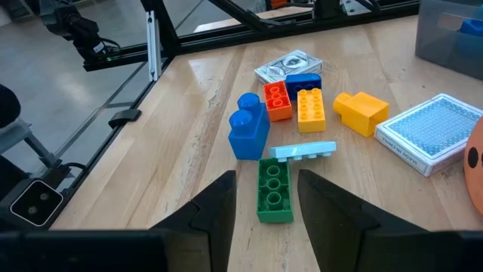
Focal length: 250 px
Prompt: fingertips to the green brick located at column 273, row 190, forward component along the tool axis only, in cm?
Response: 10.4 centimetres forward.

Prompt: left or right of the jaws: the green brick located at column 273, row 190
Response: Going by the photo, right.

